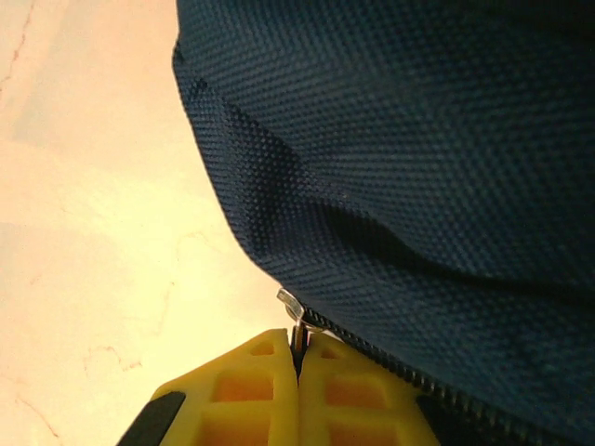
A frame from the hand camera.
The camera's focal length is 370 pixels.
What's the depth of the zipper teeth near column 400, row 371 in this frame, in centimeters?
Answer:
7.0 cm, roughly.
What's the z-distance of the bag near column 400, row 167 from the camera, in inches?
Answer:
The bag near column 400, row 167 sits about 2.2 in away.
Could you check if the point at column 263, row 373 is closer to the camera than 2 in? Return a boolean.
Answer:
False
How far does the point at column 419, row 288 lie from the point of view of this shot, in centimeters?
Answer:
Somewhere near 6.0 cm.
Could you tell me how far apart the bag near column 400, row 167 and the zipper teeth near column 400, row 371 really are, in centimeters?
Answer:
approx 4.0 cm
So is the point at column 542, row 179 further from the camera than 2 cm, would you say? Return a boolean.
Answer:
True
